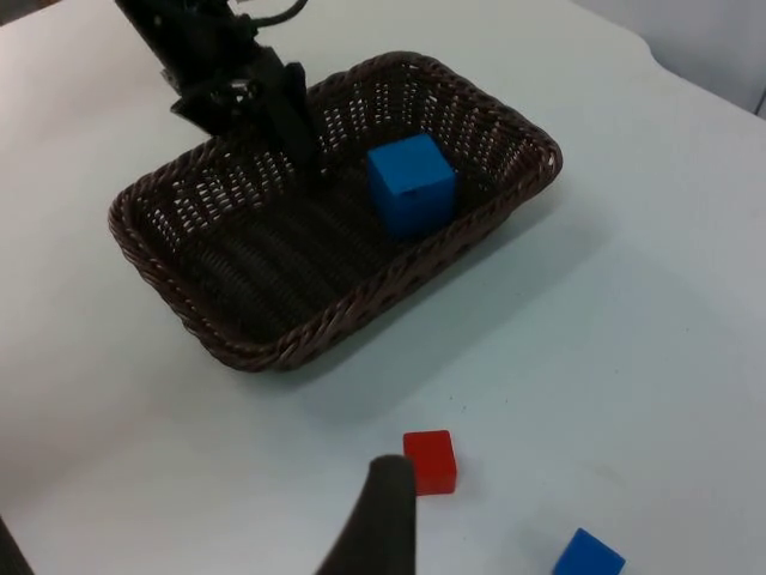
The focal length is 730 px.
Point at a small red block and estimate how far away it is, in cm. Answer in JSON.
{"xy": [426, 448], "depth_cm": 42.8}
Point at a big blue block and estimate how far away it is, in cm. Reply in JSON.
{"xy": [411, 176], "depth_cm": 52.1}
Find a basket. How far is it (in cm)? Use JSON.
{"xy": [272, 260], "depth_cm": 55.5}
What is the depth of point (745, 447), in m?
0.457
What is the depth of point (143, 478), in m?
0.456
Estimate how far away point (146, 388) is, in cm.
49.5
